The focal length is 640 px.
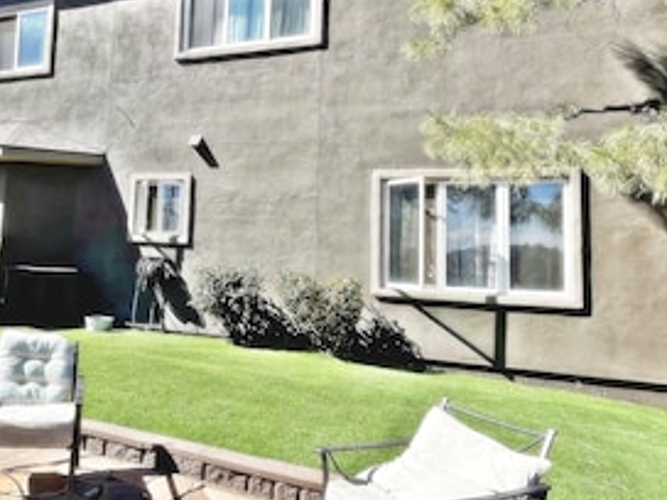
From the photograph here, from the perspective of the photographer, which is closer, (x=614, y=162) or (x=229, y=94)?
(x=614, y=162)

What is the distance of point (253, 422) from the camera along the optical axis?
237 inches

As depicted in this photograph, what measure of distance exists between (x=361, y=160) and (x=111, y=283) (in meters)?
5.13

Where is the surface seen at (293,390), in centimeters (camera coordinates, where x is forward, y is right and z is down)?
(728, -53, 152)

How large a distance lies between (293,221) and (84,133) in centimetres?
478

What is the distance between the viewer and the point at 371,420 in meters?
6.51

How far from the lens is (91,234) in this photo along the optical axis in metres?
11.8

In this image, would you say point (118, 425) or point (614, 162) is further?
point (614, 162)

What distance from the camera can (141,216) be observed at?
37.8 ft

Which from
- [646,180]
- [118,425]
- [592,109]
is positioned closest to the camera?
[118,425]

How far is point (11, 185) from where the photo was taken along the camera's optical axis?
36.3ft

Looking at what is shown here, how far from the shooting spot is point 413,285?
10.3 meters

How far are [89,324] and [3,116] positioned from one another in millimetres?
5441

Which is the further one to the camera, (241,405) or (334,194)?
(334,194)

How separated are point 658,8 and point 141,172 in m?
8.21

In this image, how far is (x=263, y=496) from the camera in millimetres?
4962

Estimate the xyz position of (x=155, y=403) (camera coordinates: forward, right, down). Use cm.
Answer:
(633, -182, 153)

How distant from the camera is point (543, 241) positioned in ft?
32.5

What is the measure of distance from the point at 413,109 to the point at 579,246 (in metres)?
3.00

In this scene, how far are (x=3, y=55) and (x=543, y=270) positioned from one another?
11.5 m

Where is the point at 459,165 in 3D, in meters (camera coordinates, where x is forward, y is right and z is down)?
(9.90, 1.66, -1.27)

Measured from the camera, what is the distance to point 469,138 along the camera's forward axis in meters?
7.83

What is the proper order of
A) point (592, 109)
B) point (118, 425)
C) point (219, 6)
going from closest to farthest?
point (118, 425)
point (592, 109)
point (219, 6)
